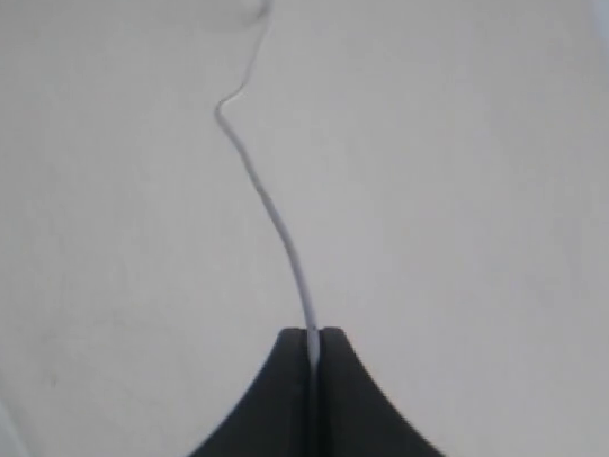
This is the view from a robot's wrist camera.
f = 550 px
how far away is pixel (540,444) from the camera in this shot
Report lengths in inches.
12.2

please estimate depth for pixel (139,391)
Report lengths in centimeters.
21.8

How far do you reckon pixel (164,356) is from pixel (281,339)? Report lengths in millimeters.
127

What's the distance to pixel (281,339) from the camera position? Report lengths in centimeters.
11.0

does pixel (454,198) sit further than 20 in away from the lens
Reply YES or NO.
NO

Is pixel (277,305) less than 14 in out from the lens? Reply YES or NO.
YES

